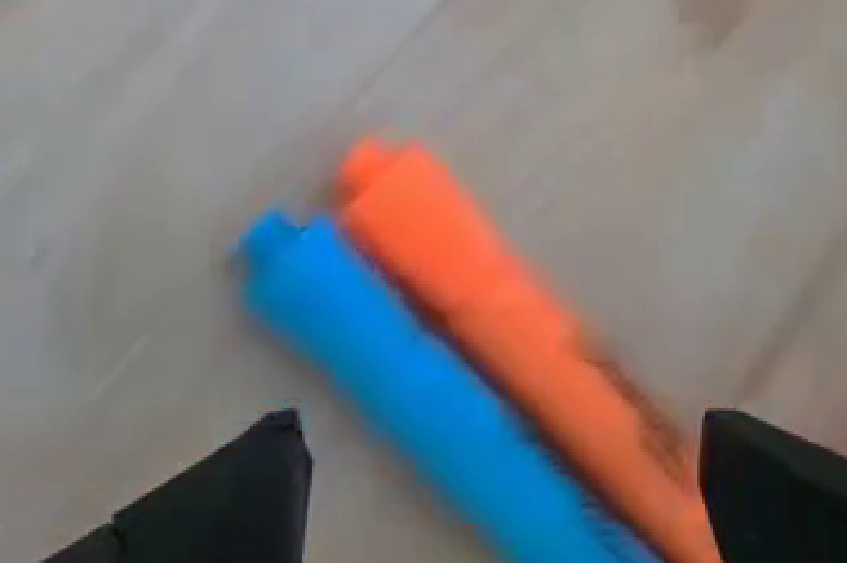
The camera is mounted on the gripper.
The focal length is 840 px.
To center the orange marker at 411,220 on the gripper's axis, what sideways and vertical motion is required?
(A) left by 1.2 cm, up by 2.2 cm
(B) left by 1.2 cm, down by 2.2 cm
A
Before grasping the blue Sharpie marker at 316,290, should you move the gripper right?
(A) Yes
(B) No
B
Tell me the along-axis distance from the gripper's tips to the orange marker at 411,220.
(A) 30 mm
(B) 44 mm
A
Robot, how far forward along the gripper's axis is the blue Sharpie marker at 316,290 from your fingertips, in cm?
2.1 cm
